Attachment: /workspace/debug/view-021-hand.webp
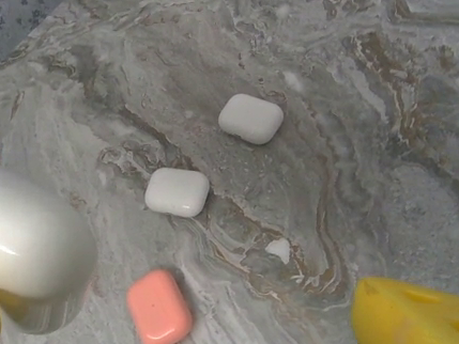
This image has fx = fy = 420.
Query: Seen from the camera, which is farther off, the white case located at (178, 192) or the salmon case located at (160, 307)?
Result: white case
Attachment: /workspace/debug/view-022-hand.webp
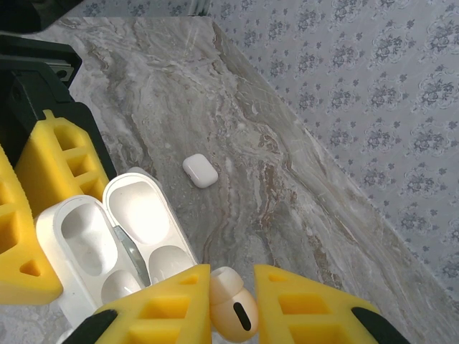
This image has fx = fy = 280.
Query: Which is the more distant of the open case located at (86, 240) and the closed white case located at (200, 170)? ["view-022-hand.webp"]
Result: closed white case
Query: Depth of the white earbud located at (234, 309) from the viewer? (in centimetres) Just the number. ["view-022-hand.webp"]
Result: 8.3
